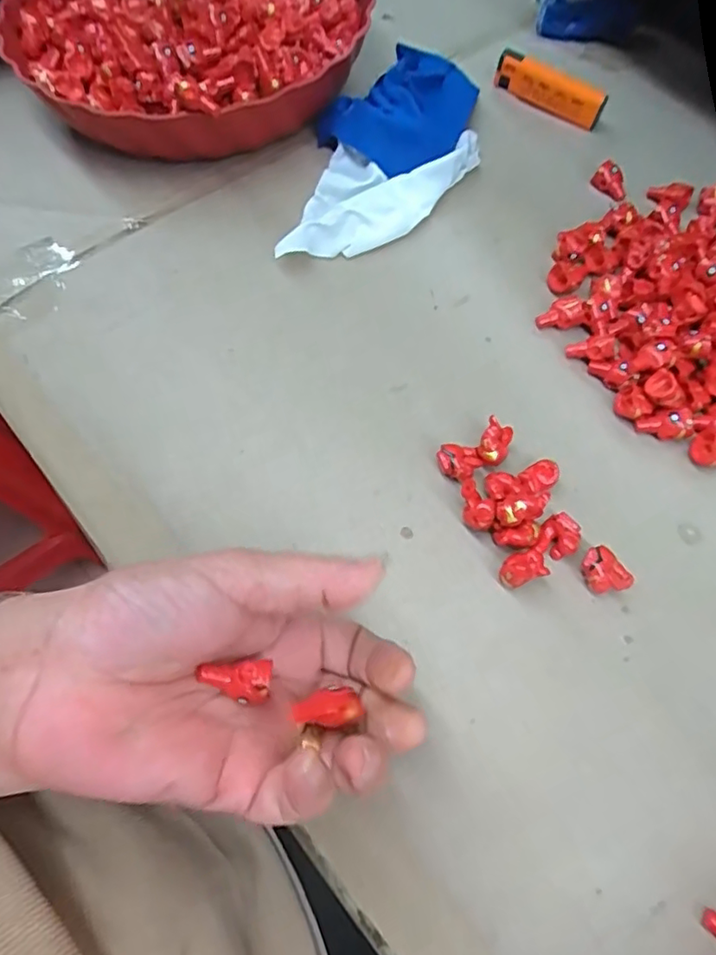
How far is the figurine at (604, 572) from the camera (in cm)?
26.3
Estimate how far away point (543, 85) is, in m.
0.401
